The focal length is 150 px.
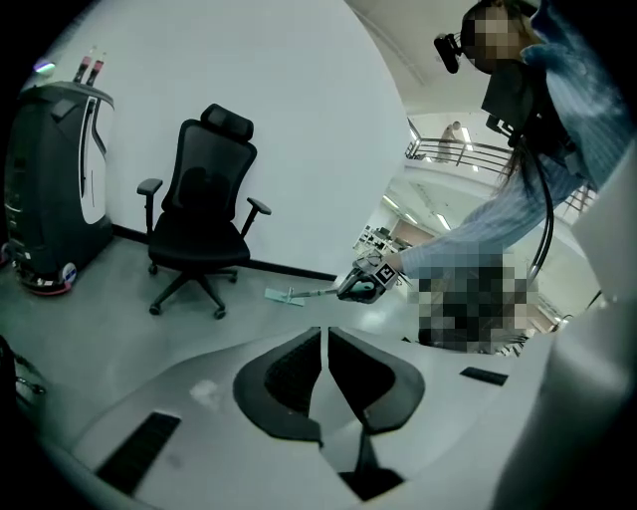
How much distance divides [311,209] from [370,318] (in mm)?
1421

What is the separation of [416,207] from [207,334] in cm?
557.5

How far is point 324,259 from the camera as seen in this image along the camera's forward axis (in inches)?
70.97

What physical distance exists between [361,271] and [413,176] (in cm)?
391.6

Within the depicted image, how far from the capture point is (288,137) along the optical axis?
0.98 meters

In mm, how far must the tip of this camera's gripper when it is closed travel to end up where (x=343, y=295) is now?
354

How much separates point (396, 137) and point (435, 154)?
109.22 inches

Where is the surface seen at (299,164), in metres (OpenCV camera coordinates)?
(-0.189, -0.742, 1.134)

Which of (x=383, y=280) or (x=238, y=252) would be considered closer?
(x=383, y=280)

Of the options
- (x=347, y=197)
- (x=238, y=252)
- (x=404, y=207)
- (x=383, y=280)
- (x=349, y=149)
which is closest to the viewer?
(x=383, y=280)

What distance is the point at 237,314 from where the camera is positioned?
92.8 centimetres

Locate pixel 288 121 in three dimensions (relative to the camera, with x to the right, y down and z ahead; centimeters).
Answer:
(-25.6, -100.9, 90.5)

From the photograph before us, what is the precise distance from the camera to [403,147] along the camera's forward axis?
4.560 ft

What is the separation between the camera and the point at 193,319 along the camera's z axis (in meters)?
0.71

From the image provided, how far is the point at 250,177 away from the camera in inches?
40.95

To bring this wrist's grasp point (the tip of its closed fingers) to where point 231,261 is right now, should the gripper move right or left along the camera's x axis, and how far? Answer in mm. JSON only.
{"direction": "left", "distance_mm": 490}

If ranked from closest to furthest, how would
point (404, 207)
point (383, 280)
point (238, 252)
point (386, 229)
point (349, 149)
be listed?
point (383, 280) < point (238, 252) < point (349, 149) < point (404, 207) < point (386, 229)

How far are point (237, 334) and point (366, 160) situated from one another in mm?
1815

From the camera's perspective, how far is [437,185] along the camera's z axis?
271.1 cm

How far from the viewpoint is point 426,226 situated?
4412mm

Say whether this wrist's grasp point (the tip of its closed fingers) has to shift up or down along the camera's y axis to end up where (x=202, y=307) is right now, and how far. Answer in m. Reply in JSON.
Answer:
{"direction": "down", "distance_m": 0.299}

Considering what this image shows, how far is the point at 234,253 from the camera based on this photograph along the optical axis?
0.76m

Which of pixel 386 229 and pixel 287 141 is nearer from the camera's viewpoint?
pixel 287 141

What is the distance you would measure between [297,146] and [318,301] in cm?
145.3

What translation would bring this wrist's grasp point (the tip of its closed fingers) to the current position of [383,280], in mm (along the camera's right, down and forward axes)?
(157, 17, 271)

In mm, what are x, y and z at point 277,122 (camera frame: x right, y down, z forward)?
(-333, -984, 882)

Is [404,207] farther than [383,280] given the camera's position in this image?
Yes
